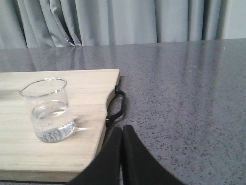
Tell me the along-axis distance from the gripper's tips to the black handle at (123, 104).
17.3 cm or so.
